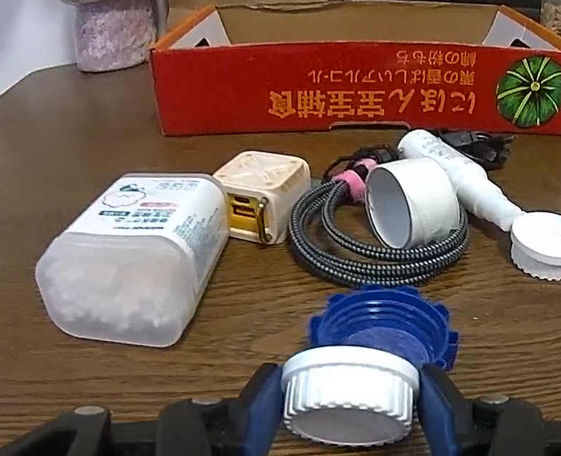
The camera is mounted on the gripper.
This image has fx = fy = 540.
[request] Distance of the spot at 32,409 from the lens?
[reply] About 19.3 cm.
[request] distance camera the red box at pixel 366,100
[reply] About 38.9 cm.
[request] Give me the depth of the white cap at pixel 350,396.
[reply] About 13.2 cm.
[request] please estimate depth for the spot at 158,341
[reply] About 21.4 cm.
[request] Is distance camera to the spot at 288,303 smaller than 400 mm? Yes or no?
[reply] Yes.
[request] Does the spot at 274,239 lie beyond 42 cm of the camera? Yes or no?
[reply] No.
